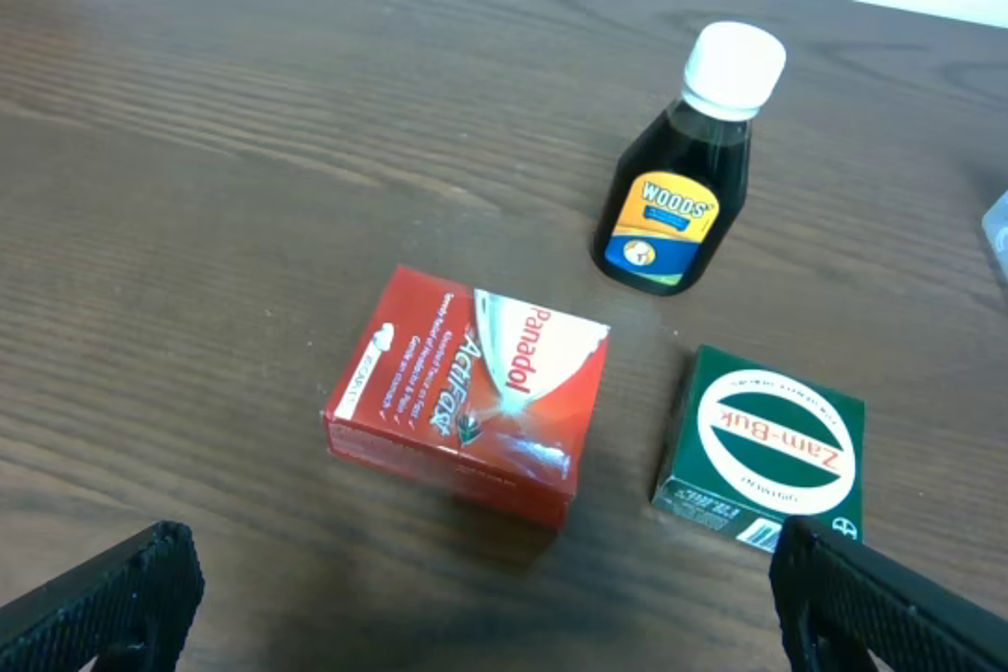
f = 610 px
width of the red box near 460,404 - 8.3 cm
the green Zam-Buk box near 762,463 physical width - 6.5 cm
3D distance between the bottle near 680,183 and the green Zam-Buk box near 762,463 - 10.8 cm
